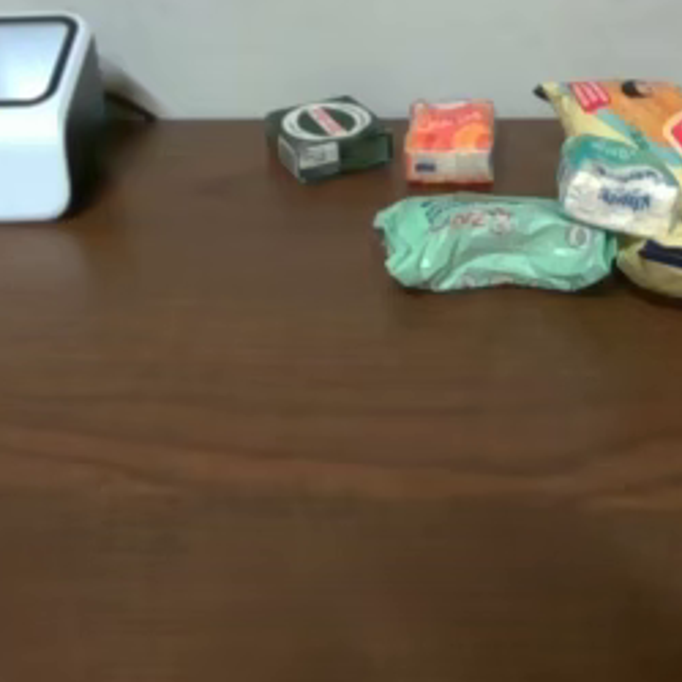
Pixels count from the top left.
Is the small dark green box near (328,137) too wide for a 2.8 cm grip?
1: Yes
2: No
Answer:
1
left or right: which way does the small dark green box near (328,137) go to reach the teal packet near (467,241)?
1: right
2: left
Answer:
1
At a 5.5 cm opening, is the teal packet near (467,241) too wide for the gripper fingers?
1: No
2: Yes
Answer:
1
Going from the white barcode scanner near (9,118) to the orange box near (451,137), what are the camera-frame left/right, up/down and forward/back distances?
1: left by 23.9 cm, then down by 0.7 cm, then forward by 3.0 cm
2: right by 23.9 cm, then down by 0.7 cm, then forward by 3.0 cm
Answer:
2
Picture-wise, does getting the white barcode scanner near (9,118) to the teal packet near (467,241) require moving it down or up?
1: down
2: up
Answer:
1
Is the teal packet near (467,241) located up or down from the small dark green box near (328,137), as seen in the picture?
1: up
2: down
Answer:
2
